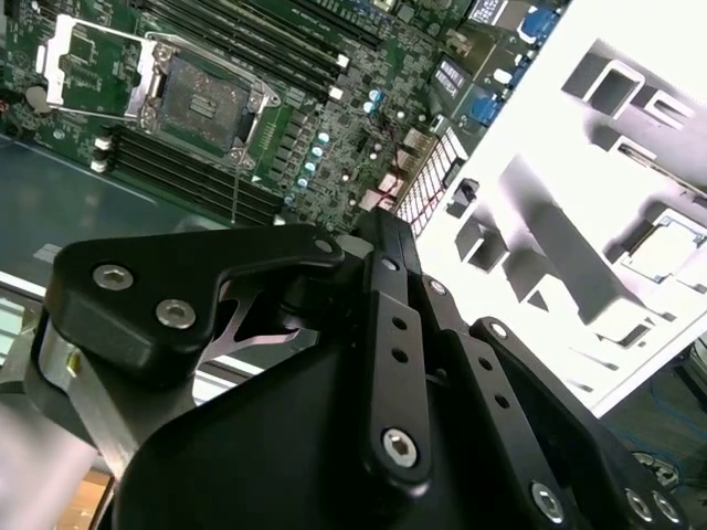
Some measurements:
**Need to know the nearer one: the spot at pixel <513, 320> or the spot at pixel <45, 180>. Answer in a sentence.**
In the depth comparison of the spot at pixel <513, 320> and the spot at pixel <45, 180>, the closer one is the spot at pixel <45, 180>.

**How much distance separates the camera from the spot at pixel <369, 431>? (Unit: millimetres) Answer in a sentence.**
From the lens, the spot at pixel <369, 431> is about 63 millimeters away.

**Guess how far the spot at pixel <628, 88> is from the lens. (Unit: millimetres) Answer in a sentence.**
From the lens, the spot at pixel <628, 88> is about 294 millimeters away.

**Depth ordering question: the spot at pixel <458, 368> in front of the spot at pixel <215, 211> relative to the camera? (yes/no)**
Yes.

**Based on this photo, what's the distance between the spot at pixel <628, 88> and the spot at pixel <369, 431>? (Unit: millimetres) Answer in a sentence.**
The straight-line distance between the spot at pixel <628, 88> and the spot at pixel <369, 431> is 328 millimeters.

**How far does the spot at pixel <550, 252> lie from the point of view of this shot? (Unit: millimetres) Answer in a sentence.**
The distance between the camera and the spot at pixel <550, 252> comes out to 352 millimeters.

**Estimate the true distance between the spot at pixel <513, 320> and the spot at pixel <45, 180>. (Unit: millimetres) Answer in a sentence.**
The Euclidean distance from the spot at pixel <513, 320> to the spot at pixel <45, 180> measures 435 millimeters.

